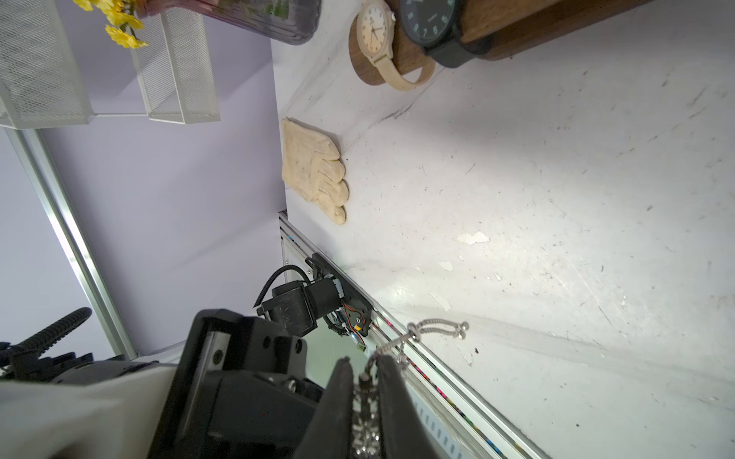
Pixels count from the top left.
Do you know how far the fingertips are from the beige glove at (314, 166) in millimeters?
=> 411 mm
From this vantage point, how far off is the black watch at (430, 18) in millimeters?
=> 148 mm
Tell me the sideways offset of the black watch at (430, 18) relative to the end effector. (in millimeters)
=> 37 mm right
